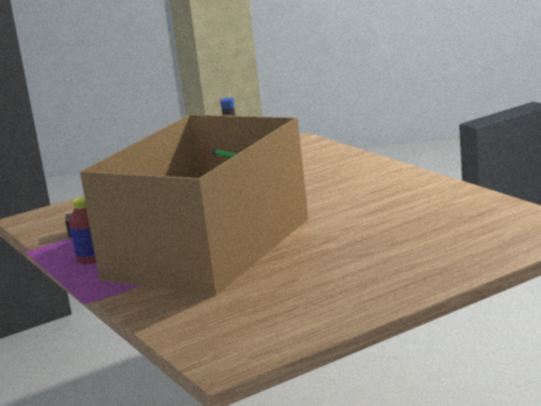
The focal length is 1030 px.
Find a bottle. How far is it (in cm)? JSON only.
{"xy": [81, 233], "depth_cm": 202.7}
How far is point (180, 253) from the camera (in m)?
1.842
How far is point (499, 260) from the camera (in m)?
1.842
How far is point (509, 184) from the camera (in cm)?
354.9
